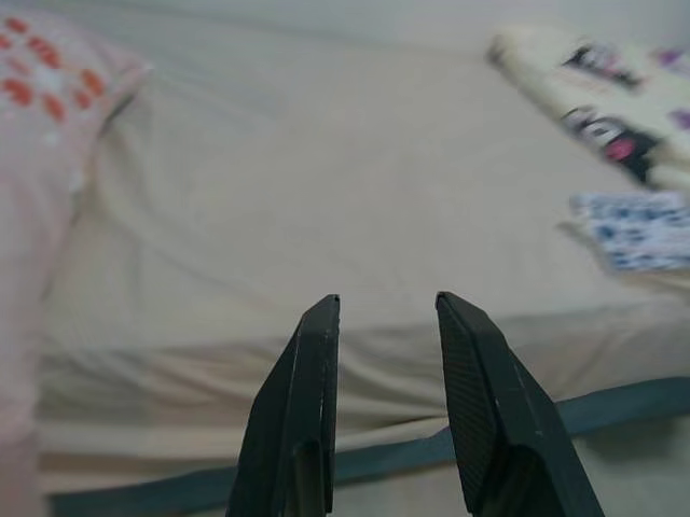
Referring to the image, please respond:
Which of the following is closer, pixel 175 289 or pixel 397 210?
pixel 175 289

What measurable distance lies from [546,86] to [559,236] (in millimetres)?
547

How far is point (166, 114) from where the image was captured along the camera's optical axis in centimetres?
63.5

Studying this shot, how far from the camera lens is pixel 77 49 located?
49.8 cm

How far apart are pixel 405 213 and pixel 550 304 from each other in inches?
7.92

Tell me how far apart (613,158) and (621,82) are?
386 mm

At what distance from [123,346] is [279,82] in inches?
23.34

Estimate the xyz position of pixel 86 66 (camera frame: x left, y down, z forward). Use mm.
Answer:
(287, -210, 492)

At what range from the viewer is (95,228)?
1.431 feet

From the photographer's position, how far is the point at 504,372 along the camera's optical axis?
7.8 cm

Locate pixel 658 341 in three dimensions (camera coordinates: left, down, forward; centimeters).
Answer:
(-38.7, 10.9, 54.1)

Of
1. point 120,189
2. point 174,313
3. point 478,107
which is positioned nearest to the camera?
point 174,313

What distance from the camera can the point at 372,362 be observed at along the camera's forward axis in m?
0.43

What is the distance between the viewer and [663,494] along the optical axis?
849mm

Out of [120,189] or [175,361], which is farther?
[120,189]

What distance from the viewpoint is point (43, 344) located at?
34.2cm

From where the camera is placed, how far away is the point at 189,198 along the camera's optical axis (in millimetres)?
505

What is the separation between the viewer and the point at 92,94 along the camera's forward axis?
0.47 meters

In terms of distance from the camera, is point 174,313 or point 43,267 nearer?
point 43,267

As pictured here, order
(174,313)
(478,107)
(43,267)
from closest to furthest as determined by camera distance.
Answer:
1. (43,267)
2. (174,313)
3. (478,107)

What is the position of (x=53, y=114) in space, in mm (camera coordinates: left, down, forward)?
(259, -124, 392)

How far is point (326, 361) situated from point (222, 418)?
382 mm

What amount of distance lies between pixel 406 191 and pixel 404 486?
53.3cm
